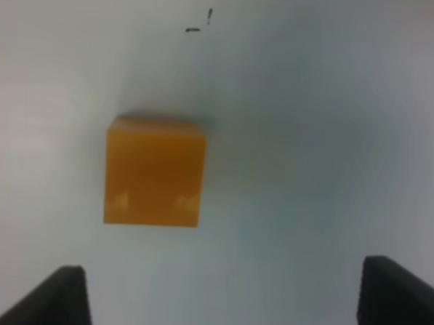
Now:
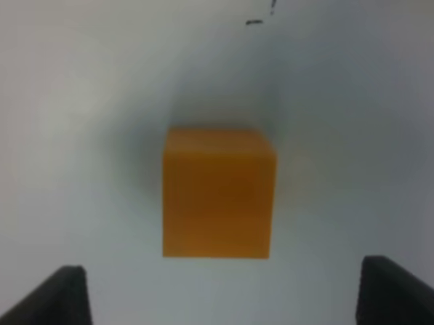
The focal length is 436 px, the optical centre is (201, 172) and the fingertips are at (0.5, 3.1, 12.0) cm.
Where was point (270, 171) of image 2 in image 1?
[198, 150]
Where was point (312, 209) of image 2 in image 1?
[240, 194]
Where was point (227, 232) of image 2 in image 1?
[161, 202]
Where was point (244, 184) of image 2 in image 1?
[177, 161]
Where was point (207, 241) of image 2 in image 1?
[143, 209]
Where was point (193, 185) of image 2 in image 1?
[131, 160]
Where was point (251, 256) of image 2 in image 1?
[181, 224]
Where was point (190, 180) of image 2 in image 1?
[130, 155]
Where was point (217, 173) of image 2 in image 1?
[154, 150]
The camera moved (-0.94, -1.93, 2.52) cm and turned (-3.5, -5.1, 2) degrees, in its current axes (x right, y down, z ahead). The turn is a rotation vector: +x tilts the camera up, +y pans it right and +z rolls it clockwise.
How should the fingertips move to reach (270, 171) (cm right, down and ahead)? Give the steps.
Match in image 1: (198, 150)
Lens distortion: small
With the camera's turn undone = (198, 150) rotated by (3.5, 5.1, -2) degrees = (236, 122)
Parallax in y = 122 - 171 = -49 px
Pixels from centre = 122 - 172 = -50 px
Depth = (focal length * move down - pixels from centre * move ahead) / parallax = (436 * (-1.93) - (-50) * 2.52) / (-49) = (-841.48 - (-126)) / (-49) = -715.48 / (-49) = 14.6 cm
Right of the camera = (x - centre x) * depth / focal length = (270 - 201) * 14.6 / 436 = 2.3 cm
Down from the camera = (y - centre y) * depth / focal length = (171 - 172) * 14.6 / 436 = 0.0 cm
From the fingertips = (right, down, depth) - fingertips = (2.3, 0.0, 14.6) - (0.5, 3.1, 12.0) = (1.8, -3.1, 2.6) cm
Would the fingertips close on that exact spot? no
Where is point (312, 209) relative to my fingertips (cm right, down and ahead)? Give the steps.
Match in image 1: (240, 194)
Lens distortion: small
With the camera's turn undone = (240, 194) rotated by (3.5, 5.1, -2) degrees = (280, 165)
Parallax in y = 165 - 209 = -44 px
Pixels from centre = 165 - 172 = -7 px
Depth = (focal length * move down - pixels from centre * move ahead) / parallax = (436 * (-1.93) - (-7) * 2.52) / (-44) = (-841.48 - (-17.64)) / (-44) = -823.84 / (-44) = 18.7 cm
Right of the camera = (x - centre x) * depth / focal length = (312 - 201) * 18.7 / 436 = 4.8 cm
Down from the camera = (y - centre y) * depth / focal length = (209 - 172) * 18.7 / 436 = 1.6 cm
From the fingertips = (right, down, depth) - fingertips = (4.8, 1.6, 18.7) - (0.5, 3.1, 12.0) = (4.3, -1.5, 6.7) cm
Would the fingertips close on that exact spot? no
